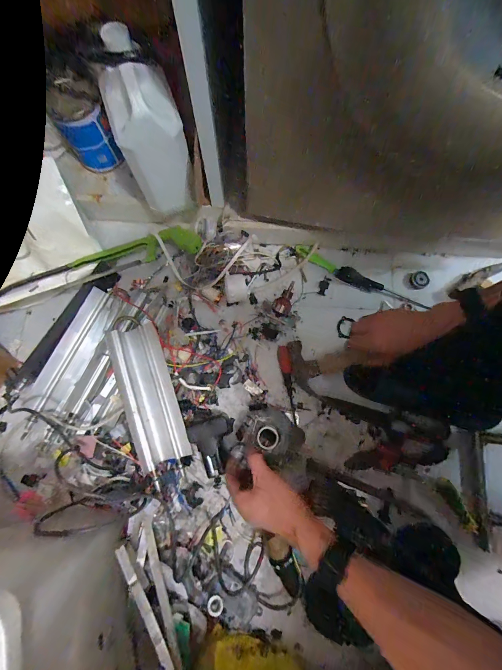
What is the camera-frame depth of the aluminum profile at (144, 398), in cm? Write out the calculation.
Opposite edges: (112, 330), (153, 471)
Actual size across the line of sight ≈ 27.9 cm
Size in pixels = √((153 − 112)² + (471 − 330)²) = 147 px
Focal length ≈ 290 px
Distance from the camera = focal length × actual size ÷ size in pixels = 290 × 27.9 ÷ 147 = 55.0 cm
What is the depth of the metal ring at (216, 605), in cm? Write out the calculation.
Opposite edges: (215, 594), (215, 618)
Actual size across the line of sight ≈ 3.9 cm
Size in pixels = 618 − 594 = 24 px
Distance from the camera = focal length × actual size ÷ size in pixels = 290 × 3.9 ÷ 24 = 47.1 cm
